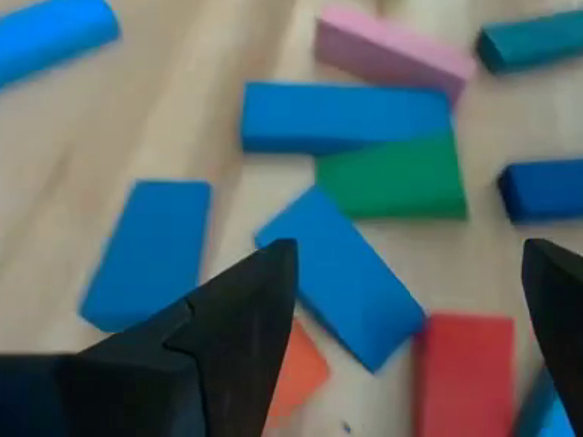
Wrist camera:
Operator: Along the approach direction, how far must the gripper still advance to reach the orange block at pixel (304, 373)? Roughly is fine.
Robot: 3 cm
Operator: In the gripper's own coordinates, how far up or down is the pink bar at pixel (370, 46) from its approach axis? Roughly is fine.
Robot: up: 3 cm
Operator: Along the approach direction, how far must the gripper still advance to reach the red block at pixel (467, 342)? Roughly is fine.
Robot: 3 cm
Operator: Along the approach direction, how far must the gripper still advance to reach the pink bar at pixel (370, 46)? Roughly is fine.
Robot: 13 cm
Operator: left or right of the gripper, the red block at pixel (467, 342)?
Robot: right
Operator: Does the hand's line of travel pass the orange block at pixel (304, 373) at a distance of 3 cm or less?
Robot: no
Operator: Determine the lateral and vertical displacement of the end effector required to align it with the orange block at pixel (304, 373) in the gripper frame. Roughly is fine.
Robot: left: 3 cm; down: 6 cm
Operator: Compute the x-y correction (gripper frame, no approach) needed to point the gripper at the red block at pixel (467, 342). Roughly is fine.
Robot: right: 2 cm; down: 5 cm
